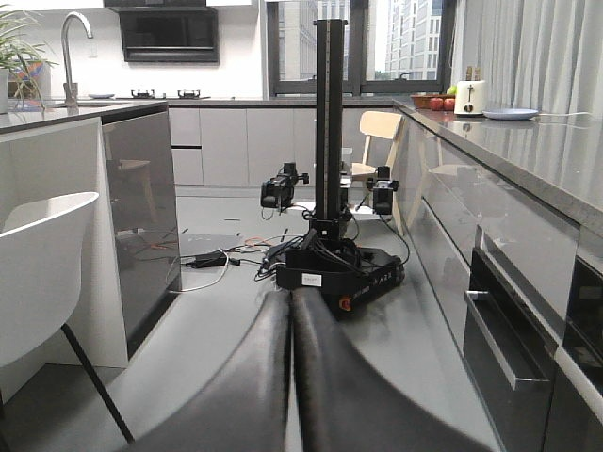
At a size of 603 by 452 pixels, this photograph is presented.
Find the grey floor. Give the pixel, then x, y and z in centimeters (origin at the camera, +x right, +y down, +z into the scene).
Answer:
(216, 330), at (-31.4, 52.6, 196.4)

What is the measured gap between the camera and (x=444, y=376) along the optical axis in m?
1.649

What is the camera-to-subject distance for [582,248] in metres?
0.782

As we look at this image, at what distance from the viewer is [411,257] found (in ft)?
8.926

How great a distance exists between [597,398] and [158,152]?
5.664 feet

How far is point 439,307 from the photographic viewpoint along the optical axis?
2080 mm

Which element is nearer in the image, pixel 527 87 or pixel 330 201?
pixel 330 201

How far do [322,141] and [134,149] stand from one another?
0.799 meters

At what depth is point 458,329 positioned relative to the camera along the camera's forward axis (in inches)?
66.70

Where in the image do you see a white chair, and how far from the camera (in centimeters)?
(38, 272), 95.4 centimeters

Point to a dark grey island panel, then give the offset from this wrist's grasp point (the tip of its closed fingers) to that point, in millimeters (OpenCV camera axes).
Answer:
[141,216], offset (-587, 13, 1718)

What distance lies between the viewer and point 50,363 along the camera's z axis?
174.8cm

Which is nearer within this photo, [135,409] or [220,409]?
[220,409]

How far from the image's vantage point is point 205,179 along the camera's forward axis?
13.732ft

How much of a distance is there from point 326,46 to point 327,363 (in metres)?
1.987

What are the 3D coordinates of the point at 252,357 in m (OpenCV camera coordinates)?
(-0.007, 0.027, 0.084)

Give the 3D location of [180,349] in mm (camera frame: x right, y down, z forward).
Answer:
(-431, 566, 1827)

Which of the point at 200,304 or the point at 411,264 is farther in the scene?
the point at 411,264

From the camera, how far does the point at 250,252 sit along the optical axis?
110.47 inches

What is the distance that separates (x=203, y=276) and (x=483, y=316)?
156.5cm
